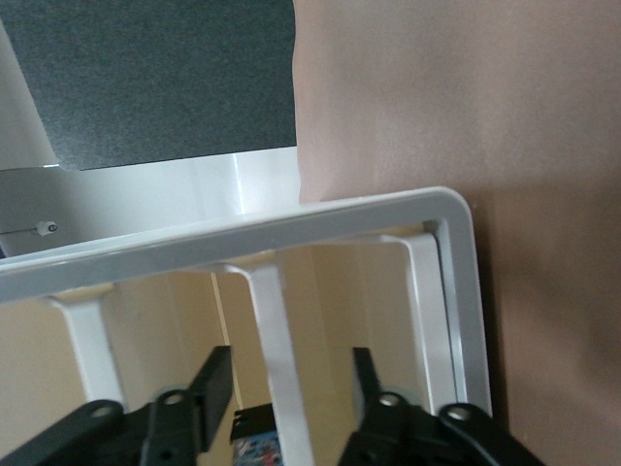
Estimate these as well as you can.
Q: does the camera sit more than 140 mm from the spot at (x=577, y=131)
A: no
Q: Is the distance from the camera to the spot at (x=604, y=29) smaller than the distance from the camera to the spot at (x=570, y=264)?
A: yes
Q: Please tell me the depth of the spot at (x=505, y=18) as seen from the camera. Answer in millimetres. Roughly is fine. Reply in plain English.
A: Somewhere near 130 mm.
Q: Please give distance of the spot at (x=377, y=404) from the spot at (x=604, y=29). Answer in millimetres. Roughly is fine. Reply in plain English.
A: About 120 mm, straight-line.
